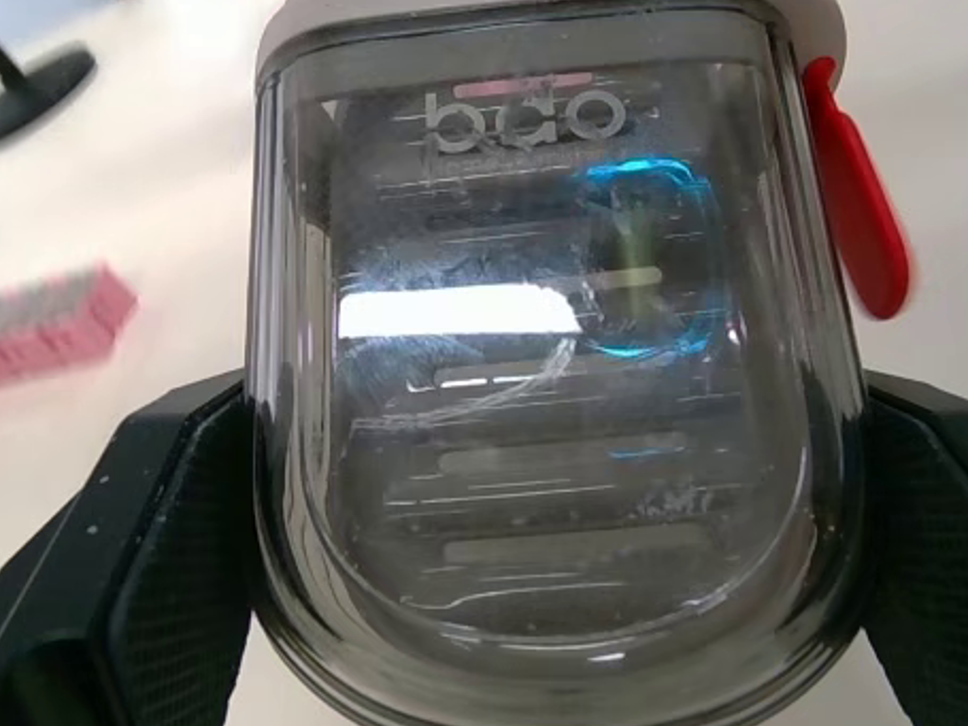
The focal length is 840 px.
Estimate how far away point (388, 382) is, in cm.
8.8
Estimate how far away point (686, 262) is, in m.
0.089
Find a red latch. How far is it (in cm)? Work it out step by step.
Pixel: (866, 233)
Edges: (804, 76), (897, 309)
Size in the image = √((897 − 804)² + (309 − 76)²) = 251 px
Real size ≈ 3.1 cm
Distance from the camera = focal length × real size ÷ size in the image = 840 × 3.1 ÷ 251 = 10.4 cm
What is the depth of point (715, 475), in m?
0.082
